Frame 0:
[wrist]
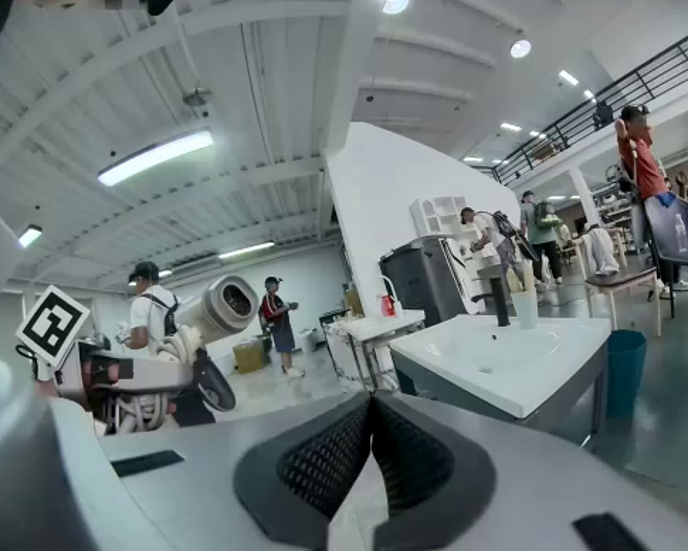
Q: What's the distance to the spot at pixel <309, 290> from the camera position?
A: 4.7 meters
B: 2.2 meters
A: A: 4.7 meters
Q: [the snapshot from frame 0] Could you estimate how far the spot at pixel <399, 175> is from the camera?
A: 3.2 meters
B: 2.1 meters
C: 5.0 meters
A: A: 3.2 meters
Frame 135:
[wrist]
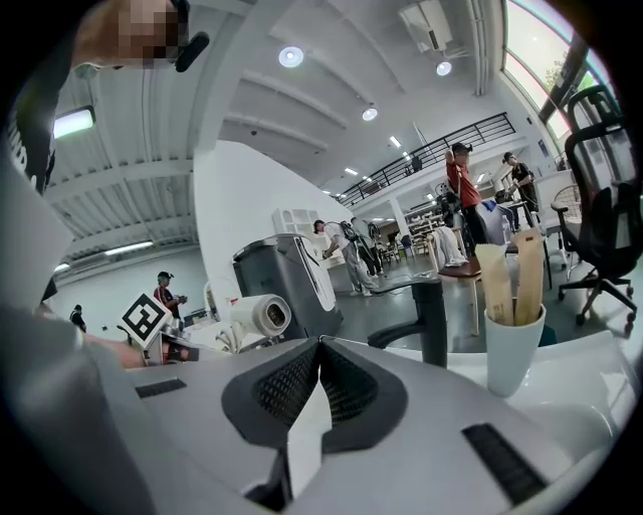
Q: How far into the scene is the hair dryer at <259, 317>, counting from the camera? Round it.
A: 0.2 meters
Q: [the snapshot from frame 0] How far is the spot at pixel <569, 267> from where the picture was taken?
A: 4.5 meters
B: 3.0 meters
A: B: 3.0 meters
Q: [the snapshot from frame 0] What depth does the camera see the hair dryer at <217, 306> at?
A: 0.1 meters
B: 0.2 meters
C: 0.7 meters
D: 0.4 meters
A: B: 0.2 meters
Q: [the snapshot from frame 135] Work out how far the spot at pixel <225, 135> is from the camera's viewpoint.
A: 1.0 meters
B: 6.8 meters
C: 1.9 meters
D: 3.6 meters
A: D: 3.6 meters
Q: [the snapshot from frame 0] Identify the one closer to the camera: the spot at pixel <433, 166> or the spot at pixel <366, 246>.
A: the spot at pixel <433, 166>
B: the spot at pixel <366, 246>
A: B: the spot at pixel <366, 246>
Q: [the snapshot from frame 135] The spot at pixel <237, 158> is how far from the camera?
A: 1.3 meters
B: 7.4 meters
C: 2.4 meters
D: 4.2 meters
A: C: 2.4 meters
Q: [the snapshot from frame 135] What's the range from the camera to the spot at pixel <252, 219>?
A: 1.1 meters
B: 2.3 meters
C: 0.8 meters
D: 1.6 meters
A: B: 2.3 meters
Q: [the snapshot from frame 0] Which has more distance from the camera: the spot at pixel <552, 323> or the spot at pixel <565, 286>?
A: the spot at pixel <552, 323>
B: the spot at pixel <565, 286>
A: B: the spot at pixel <565, 286>
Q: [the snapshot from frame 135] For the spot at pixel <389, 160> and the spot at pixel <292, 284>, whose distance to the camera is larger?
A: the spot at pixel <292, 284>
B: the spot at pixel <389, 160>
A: B: the spot at pixel <389, 160>
